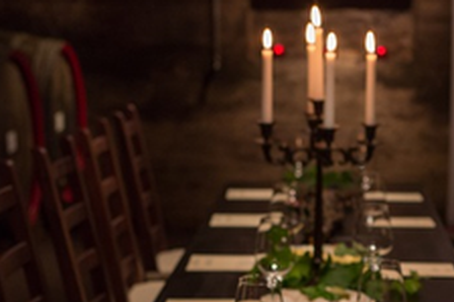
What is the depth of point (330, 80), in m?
2.81
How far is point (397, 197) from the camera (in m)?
4.57
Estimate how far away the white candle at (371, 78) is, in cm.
304.5
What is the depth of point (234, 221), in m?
4.04
